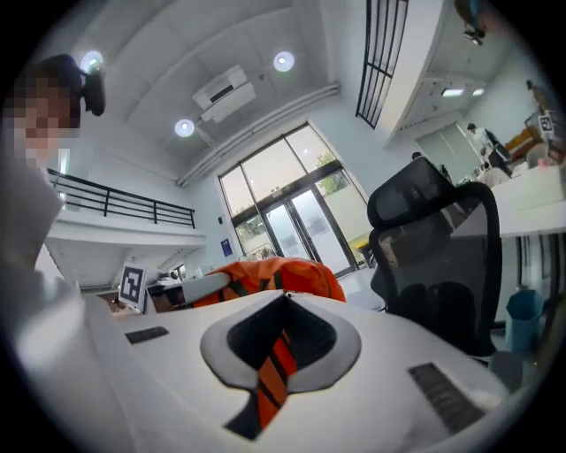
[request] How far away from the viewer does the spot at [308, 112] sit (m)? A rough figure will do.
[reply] Roughly 3.33m.
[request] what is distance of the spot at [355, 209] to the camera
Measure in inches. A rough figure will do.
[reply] Roughly 118in.
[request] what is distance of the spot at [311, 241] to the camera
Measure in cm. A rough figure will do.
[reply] Roughly 319cm.
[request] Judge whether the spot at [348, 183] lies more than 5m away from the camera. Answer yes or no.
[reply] No.
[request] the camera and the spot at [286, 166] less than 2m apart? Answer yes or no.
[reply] No.
